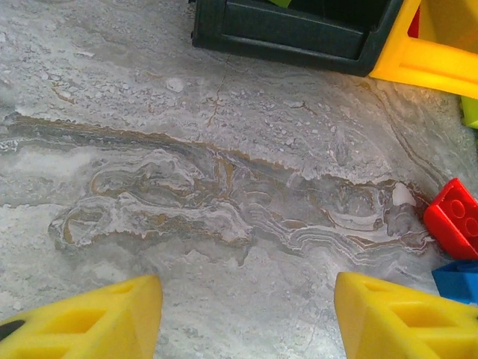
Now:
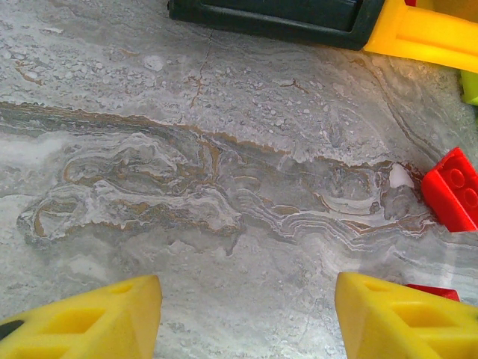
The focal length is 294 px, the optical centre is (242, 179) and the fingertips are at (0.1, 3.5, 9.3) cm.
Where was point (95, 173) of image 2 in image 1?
[119, 186]
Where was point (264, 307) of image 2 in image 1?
[273, 315]
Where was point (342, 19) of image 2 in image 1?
[350, 49]
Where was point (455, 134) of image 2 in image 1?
[456, 156]
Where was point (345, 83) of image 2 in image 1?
[351, 105]
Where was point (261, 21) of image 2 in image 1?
[275, 49]
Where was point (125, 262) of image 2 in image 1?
[145, 269]
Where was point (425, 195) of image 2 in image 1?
[427, 222]
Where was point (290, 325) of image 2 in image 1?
[297, 334]
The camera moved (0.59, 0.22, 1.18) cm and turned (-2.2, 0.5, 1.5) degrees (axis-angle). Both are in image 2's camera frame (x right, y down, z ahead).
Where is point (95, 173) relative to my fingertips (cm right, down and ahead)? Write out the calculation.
In image 1: (119, 186)
Lens distortion: small
With the camera's turn undone = (119, 186) rotated by (2.2, -0.5, -1.5) degrees = (116, 178)
Parallax in x = 116 - 95 = 21 px
Pixels from centre = 116 - 242 = -126 px
Depth = (focal length * move right - pixels from centre * move ahead) / parallax = (294 * 0.59 - (-126) * 1.18) / 21 = (173.46 - (-148.68)) / 21 = 322.14 / 21 = 15.3 cm
Right of the camera = (x - centre x) * depth / focal length = (95 - 242) * 15.3 / 294 = -7.6 cm
Down from the camera = (y - centre y) * depth / focal length = (173 - 179) * 15.3 / 294 = -0.3 cm
Offset = (right, down, depth) - fingertips = (-7.6, -0.3, 15.3) - (0.1, 3.5, 9.3) = (-7.7, -3.8, 6.0) cm
Would closing now pinch that exact spot? no
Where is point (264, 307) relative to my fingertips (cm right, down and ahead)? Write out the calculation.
In image 1: (273, 315)
Lens distortion: small
With the camera's turn undone = (273, 315) rotated by (2.2, -0.5, -1.5) degrees = (273, 301)
Parallax in x = 273 - 264 = 9 px, too small to triangulate
Estimated depth ≈ 15.7 cm
Right of the camera = (x - centre x) * depth / focal length = (264 - 242) * 15.7 / 294 = 1.2 cm
Down from the camera = (y - centre y) * depth / focal length = (307 - 179) * 15.7 / 294 = 6.8 cm
Offset = (right, down, depth) - fingertips = (1.2, 6.8, 15.7) - (0.1, 3.5, 9.3) = (1.1, 3.3, 6.4) cm
Would closing now pinch that exact spot? no
